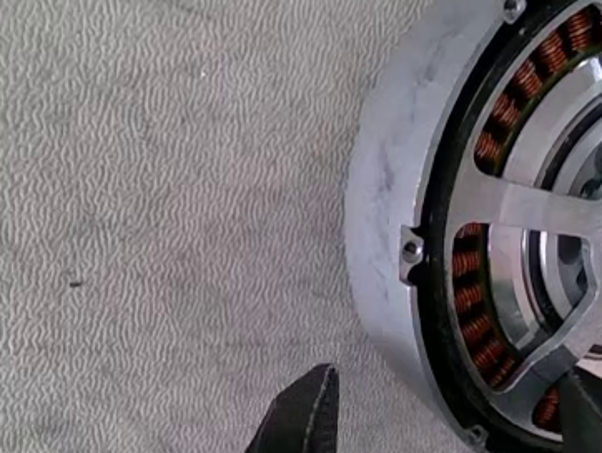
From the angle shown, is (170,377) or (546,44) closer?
(546,44)

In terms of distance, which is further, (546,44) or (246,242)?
(246,242)

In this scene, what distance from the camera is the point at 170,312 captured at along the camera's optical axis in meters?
0.12

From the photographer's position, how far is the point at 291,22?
4.57 inches

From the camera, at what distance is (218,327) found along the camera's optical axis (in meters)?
0.12

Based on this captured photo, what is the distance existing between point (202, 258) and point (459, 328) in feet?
0.15

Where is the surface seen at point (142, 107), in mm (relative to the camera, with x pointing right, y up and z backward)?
(-25, 19, -111)

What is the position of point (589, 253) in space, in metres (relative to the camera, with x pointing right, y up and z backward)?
(0.045, -0.004, -0.097)

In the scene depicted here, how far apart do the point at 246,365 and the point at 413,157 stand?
5.4cm

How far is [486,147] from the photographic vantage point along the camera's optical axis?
0.09 metres

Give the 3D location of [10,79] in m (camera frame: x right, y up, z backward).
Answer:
(-0.042, 0.021, -0.103)

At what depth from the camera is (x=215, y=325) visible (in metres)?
0.12

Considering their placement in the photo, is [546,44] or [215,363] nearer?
[546,44]

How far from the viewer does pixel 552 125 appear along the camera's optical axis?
0.10 metres

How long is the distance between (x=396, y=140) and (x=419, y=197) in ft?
0.05

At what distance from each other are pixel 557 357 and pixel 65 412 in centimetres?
8.4

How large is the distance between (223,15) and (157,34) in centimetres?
1.1

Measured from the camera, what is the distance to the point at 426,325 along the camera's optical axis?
0.10 metres

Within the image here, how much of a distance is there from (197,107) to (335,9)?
3.0 centimetres

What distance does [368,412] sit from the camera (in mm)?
136

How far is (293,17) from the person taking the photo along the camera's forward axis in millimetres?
116
